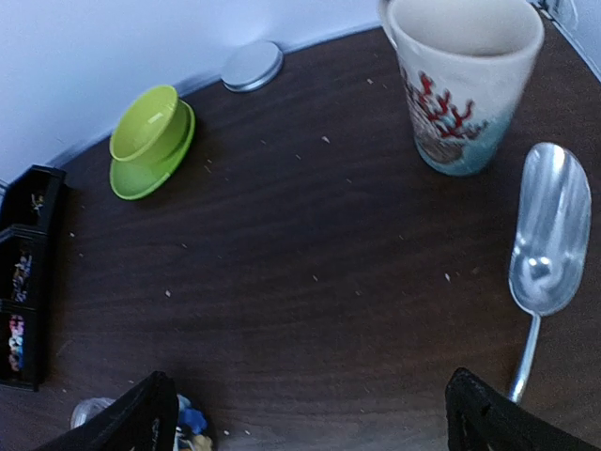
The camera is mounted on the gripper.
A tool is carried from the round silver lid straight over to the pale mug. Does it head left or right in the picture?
right

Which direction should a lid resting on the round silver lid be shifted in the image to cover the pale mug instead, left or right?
right

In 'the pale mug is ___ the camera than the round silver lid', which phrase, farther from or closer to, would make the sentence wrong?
farther from

